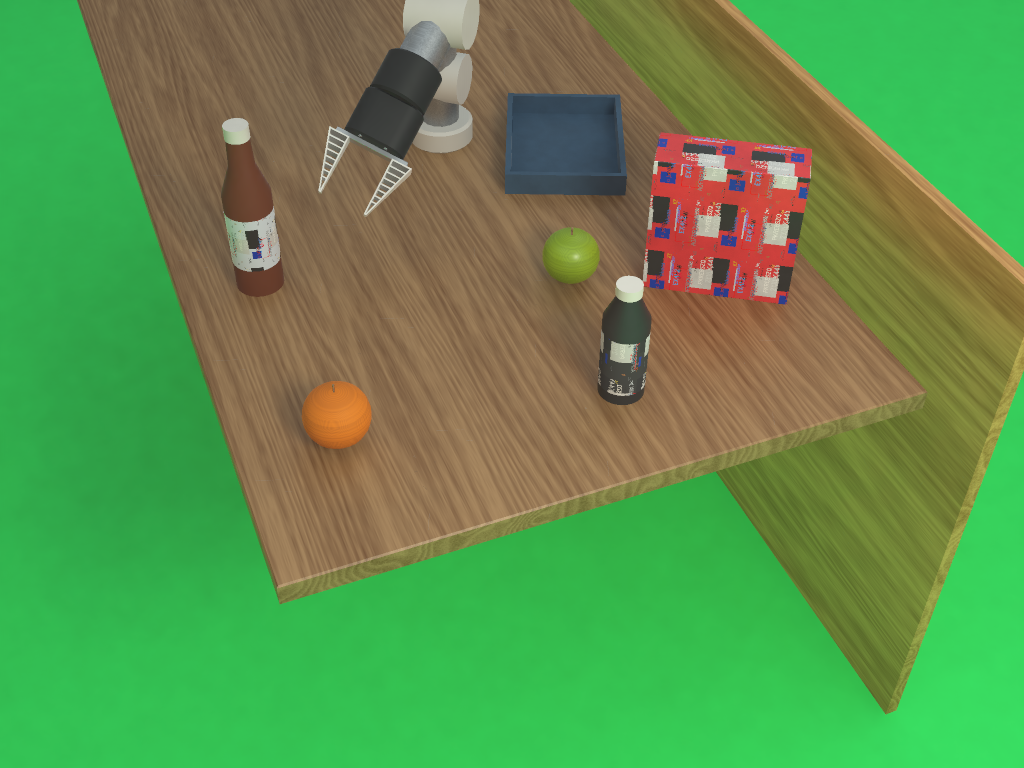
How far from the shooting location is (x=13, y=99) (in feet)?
10.999

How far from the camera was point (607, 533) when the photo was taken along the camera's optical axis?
2.307 metres

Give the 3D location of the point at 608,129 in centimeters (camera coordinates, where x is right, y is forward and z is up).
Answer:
(14.2, 191.7, 37.5)

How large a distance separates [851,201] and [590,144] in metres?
0.381

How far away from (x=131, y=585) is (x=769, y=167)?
131.9cm

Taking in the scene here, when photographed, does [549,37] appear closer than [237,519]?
Yes

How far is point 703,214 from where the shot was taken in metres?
1.563

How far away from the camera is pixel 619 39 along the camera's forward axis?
2.331 m

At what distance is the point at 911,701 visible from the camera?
205.9 cm

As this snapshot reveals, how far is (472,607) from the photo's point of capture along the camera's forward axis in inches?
86.12

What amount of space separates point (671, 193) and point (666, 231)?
0.056 m

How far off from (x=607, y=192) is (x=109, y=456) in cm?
116.2

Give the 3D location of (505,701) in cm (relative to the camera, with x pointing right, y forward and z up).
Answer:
(-1.0, 205.5, -50.1)

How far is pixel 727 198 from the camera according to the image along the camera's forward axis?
1541 mm

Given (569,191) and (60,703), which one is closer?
(569,191)

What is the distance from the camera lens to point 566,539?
2296 millimetres

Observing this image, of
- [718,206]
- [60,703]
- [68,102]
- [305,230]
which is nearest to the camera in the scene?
[718,206]
